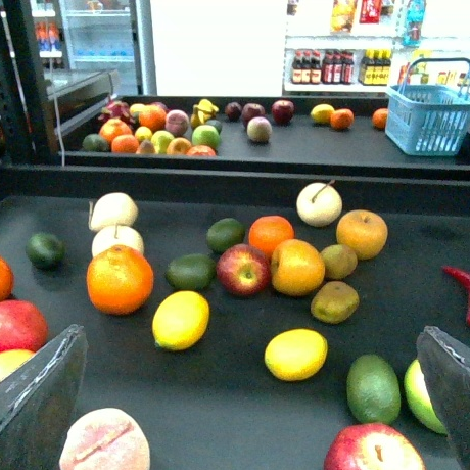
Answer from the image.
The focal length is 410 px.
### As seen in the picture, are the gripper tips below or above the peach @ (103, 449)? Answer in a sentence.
The gripper tips appear above the peach @ (103, 449) in the picture.

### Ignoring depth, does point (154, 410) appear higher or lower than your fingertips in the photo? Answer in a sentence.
Point (154, 410) is lower in the photo.

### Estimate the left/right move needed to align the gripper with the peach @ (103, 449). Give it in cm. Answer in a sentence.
The left/right gap between the gripper fingers and the peach @ (103, 449) measures 10.9 cm to the left.

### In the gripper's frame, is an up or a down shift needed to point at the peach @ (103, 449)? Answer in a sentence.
For pointing at the peach @ (103, 449), the required vertical shift in the gripper's own frame is down.

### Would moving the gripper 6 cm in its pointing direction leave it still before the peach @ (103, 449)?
yes

